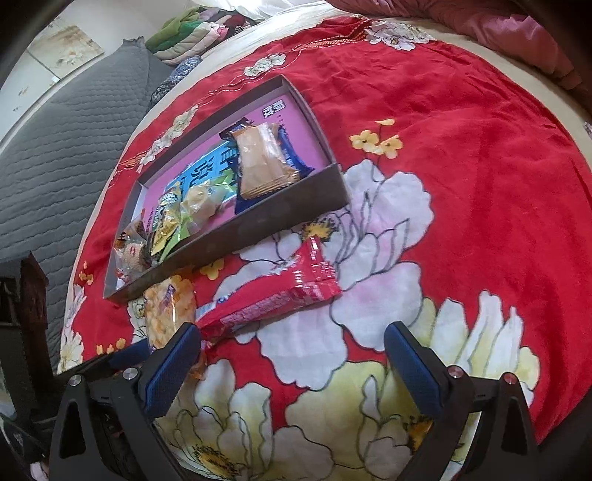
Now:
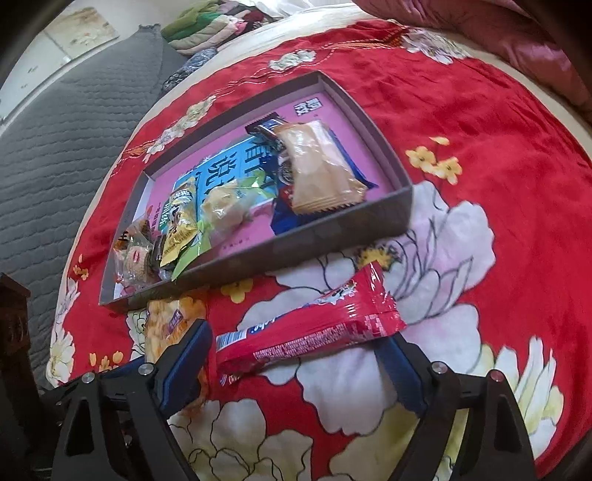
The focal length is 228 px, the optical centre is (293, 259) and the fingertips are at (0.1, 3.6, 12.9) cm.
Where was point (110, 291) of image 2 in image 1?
[112, 286]
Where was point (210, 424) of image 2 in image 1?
[194, 385]
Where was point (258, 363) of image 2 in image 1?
[225, 328]
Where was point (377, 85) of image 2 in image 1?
[332, 80]
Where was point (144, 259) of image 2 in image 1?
[139, 252]
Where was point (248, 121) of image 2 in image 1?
[222, 127]
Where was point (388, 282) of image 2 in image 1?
[329, 249]
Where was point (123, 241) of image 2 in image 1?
[121, 241]
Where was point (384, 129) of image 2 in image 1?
[331, 120]
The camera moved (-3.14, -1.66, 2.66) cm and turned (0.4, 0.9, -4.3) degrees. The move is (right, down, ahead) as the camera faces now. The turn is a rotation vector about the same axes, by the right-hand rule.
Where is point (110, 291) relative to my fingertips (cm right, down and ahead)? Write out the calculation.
Same point in image 1: (112, 286)
Lens distortion: too large to triangulate
Depth by eye ≈ 19.8 cm
Right of the camera ≈ -21.1 cm
Down from the camera ≈ 3.8 cm
Offset = (right, down, depth) - fingertips = (-21.1, 3.8, 19.8) - (0.1, 3.6, 12.9) = (-21.2, 0.2, 6.9) cm
Between the fingers? no
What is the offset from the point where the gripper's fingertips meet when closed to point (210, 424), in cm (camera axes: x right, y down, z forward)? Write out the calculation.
Same point in image 1: (194, 385)
Lens distortion: too large to triangulate
Depth by eye ≈ 11.3 cm
Right of the camera ≈ -5.4 cm
Down from the camera ≈ 10.8 cm
Offset = (right, down, depth) - fingertips = (-5.4, 10.8, 11.3) - (0.1, 3.6, 12.9) = (-5.5, 7.2, -1.6) cm
Between the fingers? no
